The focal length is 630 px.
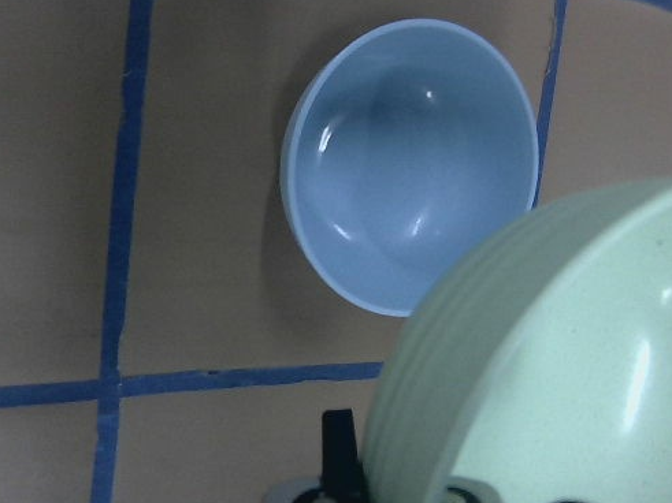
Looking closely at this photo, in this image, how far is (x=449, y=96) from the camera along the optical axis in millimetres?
323

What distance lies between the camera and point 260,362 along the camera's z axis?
1.098 ft

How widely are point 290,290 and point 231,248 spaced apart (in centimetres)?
4.0

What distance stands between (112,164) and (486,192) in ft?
0.615

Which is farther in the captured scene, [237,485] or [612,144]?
[612,144]

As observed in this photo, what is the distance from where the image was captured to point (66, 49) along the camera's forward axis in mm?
266

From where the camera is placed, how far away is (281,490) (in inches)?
4.82

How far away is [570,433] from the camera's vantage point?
17.3cm

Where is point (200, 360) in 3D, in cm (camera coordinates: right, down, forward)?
(-6.8, 5.5, 32.0)

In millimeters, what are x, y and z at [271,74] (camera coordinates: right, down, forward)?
(-31, -87, 306)

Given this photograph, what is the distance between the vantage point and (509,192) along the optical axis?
0.328 meters

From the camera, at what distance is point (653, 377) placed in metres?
0.176

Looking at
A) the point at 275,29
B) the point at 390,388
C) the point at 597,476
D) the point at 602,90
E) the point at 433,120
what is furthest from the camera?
the point at 602,90

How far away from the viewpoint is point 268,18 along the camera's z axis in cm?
30.0

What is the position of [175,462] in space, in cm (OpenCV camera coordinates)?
(-8.1, 10.7, 32.5)

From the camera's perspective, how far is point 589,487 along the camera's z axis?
0.575ft

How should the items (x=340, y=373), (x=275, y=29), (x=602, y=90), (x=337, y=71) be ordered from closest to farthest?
(x=337, y=71)
(x=275, y=29)
(x=340, y=373)
(x=602, y=90)

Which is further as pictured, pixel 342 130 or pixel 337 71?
pixel 342 130

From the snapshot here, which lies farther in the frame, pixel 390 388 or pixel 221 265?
pixel 221 265

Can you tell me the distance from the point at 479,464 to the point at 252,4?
23.0 cm

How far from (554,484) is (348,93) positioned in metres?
0.201

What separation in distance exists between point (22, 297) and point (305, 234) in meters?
0.128

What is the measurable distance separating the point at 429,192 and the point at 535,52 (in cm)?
11.3
